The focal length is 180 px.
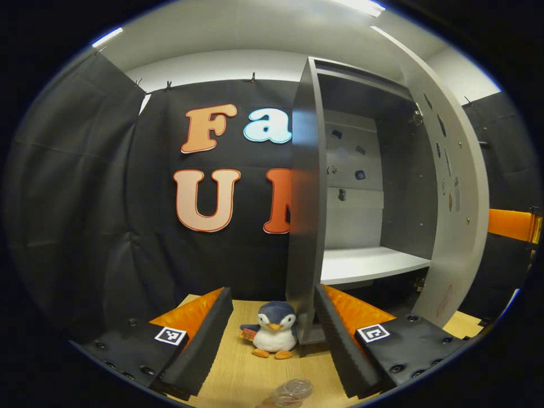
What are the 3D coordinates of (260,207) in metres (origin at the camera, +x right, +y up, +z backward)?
(-0.048, -0.015, -0.746)

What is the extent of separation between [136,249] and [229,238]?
1.640ft

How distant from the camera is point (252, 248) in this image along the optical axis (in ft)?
2.438

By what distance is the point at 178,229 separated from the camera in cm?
74.7

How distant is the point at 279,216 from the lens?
0.737 meters

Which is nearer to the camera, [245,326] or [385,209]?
[245,326]

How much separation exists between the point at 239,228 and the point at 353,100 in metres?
0.717

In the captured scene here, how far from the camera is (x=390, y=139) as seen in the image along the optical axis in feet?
1.751

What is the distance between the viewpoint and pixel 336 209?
0.592 meters

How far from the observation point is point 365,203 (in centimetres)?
60.4

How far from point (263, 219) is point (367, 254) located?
0.431 metres

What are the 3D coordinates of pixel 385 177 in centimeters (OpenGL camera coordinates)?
(43.4, 11.8, -59.3)

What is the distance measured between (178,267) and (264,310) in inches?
22.59

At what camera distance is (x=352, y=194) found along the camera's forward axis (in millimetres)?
599

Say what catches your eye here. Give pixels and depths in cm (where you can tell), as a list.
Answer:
- cabinet [305,215]: 39.9 cm
- wooden table [237,376]

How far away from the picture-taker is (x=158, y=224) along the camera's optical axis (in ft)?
2.483

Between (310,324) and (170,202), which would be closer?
(310,324)

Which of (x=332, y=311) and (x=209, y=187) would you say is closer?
(x=332, y=311)
